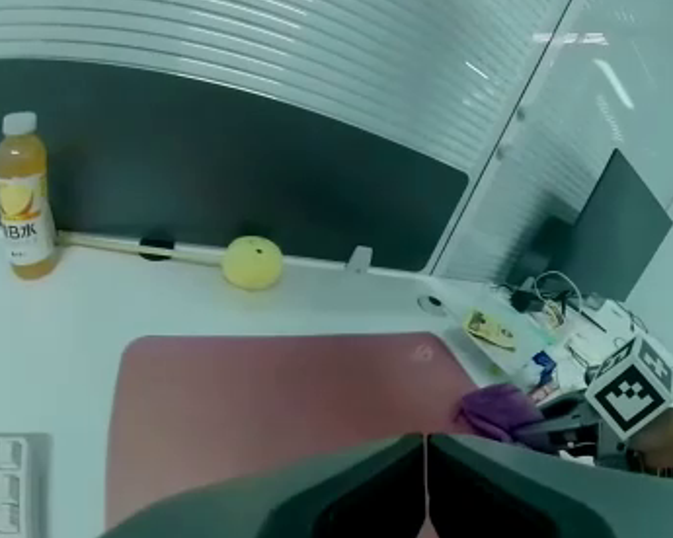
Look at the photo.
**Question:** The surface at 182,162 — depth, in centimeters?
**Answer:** around 40.5 centimeters

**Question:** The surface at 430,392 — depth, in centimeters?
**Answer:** around 35.6 centimeters

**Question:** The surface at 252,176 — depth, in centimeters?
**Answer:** around 44.1 centimeters

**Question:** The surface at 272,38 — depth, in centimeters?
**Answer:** around 37.2 centimeters

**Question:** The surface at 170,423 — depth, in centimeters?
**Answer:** around 24.8 centimeters

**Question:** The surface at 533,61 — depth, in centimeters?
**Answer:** around 43.8 centimeters

